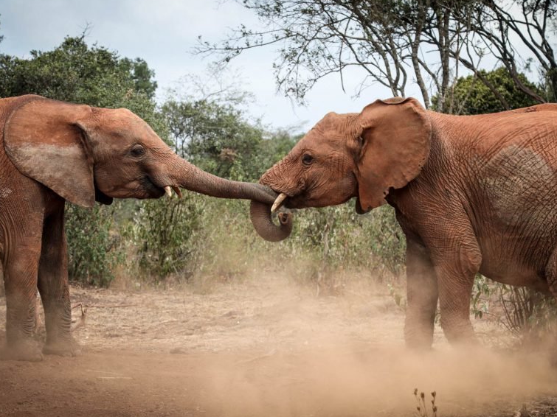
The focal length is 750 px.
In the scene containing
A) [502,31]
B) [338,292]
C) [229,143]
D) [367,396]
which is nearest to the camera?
[367,396]

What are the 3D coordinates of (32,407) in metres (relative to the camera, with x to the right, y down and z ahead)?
(-1.93, 1.56, 5.91)

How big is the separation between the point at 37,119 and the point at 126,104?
678 cm

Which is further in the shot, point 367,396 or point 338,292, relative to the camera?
point 338,292

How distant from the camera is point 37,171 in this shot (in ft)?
23.4

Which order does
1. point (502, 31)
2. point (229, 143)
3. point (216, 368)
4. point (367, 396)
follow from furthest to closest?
1. point (229, 143)
2. point (502, 31)
3. point (216, 368)
4. point (367, 396)

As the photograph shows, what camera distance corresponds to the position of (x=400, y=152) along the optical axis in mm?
6879

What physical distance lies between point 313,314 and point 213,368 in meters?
3.51

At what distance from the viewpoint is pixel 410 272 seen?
7291 mm

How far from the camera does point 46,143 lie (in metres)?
7.29

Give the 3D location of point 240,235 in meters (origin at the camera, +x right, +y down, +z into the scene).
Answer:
(-0.72, 0.52, 14.34)

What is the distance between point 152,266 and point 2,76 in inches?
162

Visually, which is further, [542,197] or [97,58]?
[97,58]

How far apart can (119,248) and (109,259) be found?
38.3 inches

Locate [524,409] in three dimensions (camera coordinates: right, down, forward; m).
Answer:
(1.81, 1.48, 5.44)

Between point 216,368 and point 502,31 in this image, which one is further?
point 502,31

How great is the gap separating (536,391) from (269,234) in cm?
301

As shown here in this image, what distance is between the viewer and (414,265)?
7.27m

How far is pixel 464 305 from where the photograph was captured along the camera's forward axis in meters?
6.68

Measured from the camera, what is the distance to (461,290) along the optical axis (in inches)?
262

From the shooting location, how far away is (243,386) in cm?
666

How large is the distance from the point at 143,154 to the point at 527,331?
4.36 meters

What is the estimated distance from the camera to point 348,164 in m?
7.30
